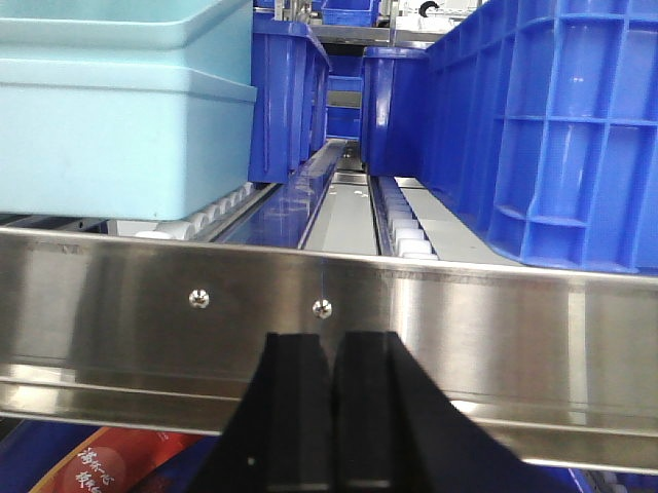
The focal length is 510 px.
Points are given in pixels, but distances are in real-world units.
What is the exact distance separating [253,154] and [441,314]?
0.374 metres

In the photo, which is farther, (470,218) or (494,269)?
(470,218)

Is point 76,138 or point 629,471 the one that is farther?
point 76,138

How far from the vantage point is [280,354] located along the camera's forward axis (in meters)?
0.100

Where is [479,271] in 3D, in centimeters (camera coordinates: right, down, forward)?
(6.5, 1.8, 21.9)

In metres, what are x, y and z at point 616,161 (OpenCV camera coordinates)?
(0.152, -0.036, 0.271)

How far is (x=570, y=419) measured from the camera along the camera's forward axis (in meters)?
0.233

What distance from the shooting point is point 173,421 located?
25.2 centimetres

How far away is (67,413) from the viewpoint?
250 mm

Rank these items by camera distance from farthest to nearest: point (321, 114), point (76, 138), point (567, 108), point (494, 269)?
point (321, 114), point (76, 138), point (567, 108), point (494, 269)

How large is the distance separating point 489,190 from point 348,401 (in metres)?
0.290

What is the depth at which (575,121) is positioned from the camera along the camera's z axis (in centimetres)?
26.7

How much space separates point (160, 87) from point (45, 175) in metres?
0.103

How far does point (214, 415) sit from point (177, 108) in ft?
0.631

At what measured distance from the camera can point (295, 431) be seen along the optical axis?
0.077 metres

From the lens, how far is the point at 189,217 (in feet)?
1.282

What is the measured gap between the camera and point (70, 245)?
237 millimetres

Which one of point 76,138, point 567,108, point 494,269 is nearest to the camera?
point 494,269

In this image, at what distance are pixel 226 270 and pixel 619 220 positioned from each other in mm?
211

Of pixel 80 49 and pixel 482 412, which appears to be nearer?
pixel 482 412

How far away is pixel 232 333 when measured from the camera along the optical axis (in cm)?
24.2

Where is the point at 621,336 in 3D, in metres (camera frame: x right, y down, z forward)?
(0.130, 0.048, 0.229)

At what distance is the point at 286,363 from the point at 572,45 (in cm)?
24.2
